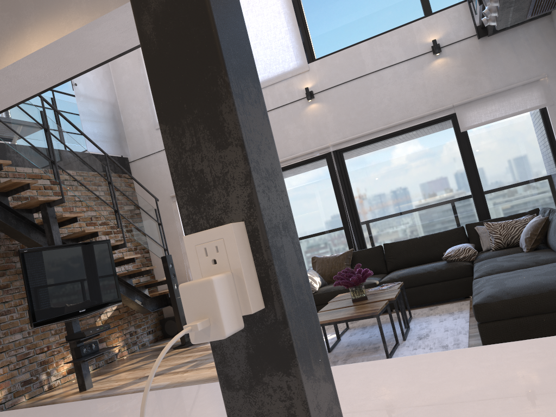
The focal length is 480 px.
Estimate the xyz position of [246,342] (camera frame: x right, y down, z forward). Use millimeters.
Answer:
(-35, 139, 527)

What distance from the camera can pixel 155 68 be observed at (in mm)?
559

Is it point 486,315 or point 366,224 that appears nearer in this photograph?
point 486,315

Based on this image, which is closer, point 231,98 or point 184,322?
point 231,98

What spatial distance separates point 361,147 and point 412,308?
7.79ft

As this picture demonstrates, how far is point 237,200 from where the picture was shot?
0.52 meters

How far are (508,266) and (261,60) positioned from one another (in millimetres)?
4495

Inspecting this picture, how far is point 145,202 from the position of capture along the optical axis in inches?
250

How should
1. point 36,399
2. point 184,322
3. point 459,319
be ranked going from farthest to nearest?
point 184,322 → point 36,399 → point 459,319

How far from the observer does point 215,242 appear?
1.65ft

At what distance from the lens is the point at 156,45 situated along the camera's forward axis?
1.83ft

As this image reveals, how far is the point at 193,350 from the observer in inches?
228

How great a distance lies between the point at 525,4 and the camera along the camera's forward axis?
4104mm

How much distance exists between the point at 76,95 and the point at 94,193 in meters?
2.27

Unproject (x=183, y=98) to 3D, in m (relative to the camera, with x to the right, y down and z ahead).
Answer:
(-0.11, -0.13, 0.55)

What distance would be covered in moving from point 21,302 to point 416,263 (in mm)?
4539

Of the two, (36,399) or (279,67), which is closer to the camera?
(36,399)

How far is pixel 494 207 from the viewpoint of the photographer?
5.87 metres

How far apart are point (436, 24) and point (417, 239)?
106 inches

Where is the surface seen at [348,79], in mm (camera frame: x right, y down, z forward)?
(943, -1823, 6409)

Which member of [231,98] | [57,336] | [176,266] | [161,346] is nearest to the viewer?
[231,98]

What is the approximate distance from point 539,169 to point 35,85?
5.34 m

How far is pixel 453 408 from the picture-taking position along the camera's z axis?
630 millimetres
